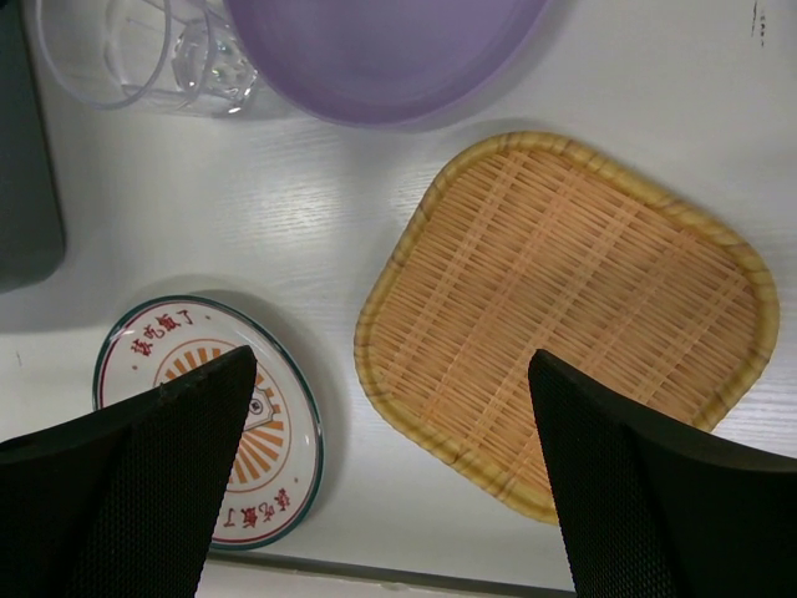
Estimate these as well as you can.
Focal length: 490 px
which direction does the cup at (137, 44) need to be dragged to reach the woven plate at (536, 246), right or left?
Right.
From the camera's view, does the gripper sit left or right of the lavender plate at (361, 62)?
Right.
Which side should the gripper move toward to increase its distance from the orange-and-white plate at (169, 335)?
Right.
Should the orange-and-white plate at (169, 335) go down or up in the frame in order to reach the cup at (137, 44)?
Up.
